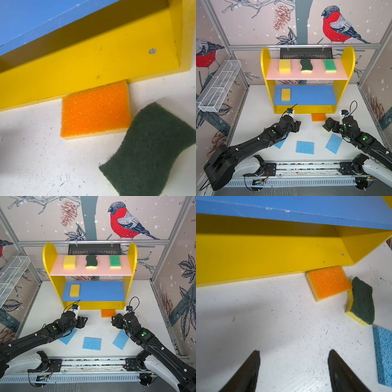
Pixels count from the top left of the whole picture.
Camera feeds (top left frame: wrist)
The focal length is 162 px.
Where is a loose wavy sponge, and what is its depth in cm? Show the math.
Location: (149, 156)
Edge pixels: (118, 193), (177, 117)
Span in pixels = sqrt((177 - 118)^2 + (193 - 117)^2) = 96 px
Real span ≈ 11.0 cm
Distance = focal length * real span / span in pixels = 162 * 11.0 / 96 = 18.6 cm
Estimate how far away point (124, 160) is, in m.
0.20
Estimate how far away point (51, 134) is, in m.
0.30
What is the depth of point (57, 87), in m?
0.32
